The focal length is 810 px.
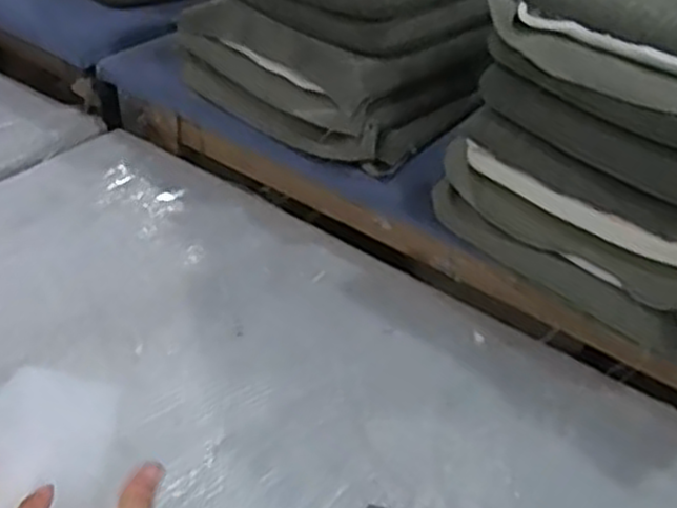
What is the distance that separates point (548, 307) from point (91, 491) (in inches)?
34.26

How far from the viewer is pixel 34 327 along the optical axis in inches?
46.67

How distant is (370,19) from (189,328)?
56.5 cm

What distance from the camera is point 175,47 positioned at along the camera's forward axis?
157.2 centimetres

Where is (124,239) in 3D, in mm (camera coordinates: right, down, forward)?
(-380, -26, 1385)

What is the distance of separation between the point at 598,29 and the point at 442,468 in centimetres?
58.8

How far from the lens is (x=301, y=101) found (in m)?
1.398

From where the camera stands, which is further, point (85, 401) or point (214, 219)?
point (214, 219)

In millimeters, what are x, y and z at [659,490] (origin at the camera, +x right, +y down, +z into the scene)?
(398, 300, 1120)

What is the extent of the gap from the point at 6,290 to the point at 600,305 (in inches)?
34.48

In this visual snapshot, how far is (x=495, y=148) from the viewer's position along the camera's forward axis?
3.886 ft

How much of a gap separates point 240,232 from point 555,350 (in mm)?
545

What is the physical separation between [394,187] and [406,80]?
178mm

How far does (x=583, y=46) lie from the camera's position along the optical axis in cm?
108.3

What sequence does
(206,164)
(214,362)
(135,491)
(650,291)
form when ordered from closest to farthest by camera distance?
(135,491) → (650,291) → (214,362) → (206,164)

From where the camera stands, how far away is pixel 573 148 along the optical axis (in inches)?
42.49

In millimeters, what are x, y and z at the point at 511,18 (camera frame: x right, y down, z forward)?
(222, -316, 1129)

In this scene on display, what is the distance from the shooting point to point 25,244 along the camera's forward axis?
1.346 meters

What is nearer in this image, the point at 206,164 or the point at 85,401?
the point at 85,401

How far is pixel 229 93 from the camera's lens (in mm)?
1536

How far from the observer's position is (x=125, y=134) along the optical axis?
1700mm

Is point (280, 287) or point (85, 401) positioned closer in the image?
point (85, 401)

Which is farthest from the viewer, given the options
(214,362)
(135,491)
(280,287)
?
(280,287)
